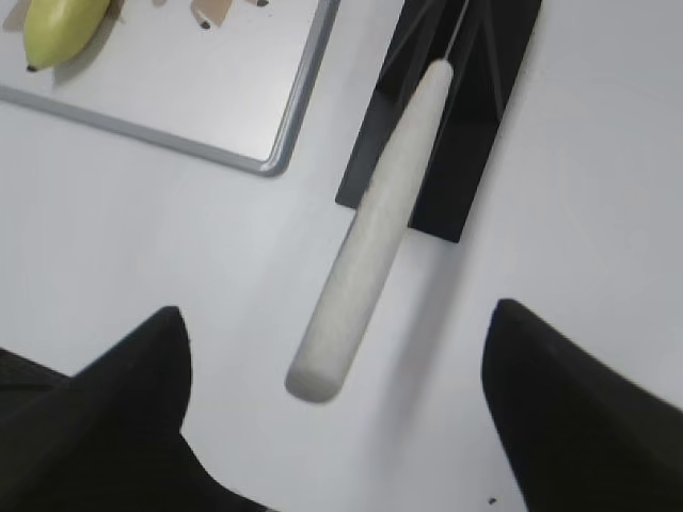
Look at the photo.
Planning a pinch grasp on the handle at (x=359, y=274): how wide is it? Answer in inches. Maybe 0.7 in.
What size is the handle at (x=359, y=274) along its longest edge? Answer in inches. Maybe 5.0 in.
